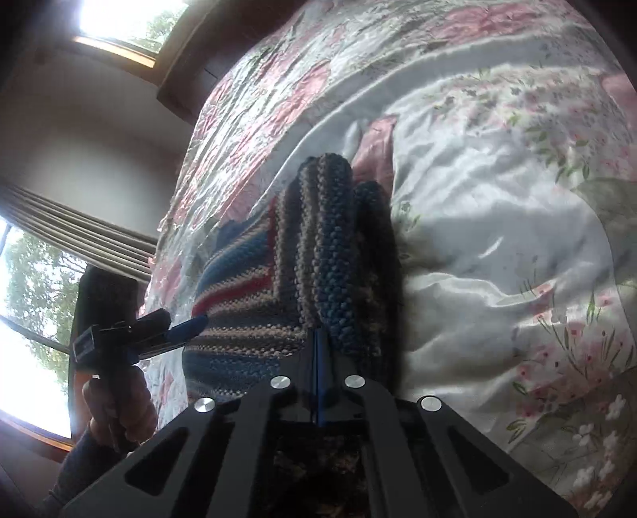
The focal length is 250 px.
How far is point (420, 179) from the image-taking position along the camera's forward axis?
0.438 feet

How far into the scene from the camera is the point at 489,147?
0.319 feet

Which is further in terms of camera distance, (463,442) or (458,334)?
(458,334)

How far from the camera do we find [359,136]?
0.671ft

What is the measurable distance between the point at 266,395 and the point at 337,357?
36 millimetres

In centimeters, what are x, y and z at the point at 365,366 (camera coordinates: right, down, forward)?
(2.1, 4.2, 10.4)

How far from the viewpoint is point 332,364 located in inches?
3.56

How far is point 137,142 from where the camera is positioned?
1.513m

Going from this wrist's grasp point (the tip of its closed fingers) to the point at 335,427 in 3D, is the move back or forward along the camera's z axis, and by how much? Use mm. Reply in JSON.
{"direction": "back", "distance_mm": 65}

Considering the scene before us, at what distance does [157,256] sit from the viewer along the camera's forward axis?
37.91 inches

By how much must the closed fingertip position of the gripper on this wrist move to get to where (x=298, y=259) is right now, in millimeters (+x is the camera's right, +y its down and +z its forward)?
(-12, -43, 0)

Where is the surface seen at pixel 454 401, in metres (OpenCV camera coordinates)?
(0.057, 0.055, 0.082)

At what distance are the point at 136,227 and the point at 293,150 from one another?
1693mm

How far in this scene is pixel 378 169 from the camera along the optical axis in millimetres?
168

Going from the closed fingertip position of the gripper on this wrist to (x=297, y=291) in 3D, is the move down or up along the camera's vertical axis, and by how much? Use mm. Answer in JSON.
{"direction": "up", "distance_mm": 27}

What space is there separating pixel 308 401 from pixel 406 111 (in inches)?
8.27

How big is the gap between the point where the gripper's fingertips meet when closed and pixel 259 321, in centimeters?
3.9

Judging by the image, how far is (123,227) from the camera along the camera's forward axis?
1249 millimetres

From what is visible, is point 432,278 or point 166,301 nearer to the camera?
point 432,278

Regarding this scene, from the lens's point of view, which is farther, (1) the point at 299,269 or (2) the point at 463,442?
(1) the point at 299,269

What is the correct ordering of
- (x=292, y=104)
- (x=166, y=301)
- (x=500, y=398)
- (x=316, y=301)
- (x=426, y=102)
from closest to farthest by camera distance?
(x=500, y=398)
(x=316, y=301)
(x=426, y=102)
(x=292, y=104)
(x=166, y=301)

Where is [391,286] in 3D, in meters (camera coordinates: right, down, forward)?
(0.038, 0.007, 0.125)

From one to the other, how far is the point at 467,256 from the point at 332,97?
0.856 ft

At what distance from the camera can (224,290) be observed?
0.578ft

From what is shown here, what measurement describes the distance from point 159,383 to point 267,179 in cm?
58.9

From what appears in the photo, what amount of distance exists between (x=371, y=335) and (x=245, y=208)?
0.340 m

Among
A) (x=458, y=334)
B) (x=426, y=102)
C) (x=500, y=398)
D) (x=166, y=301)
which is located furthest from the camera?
(x=166, y=301)
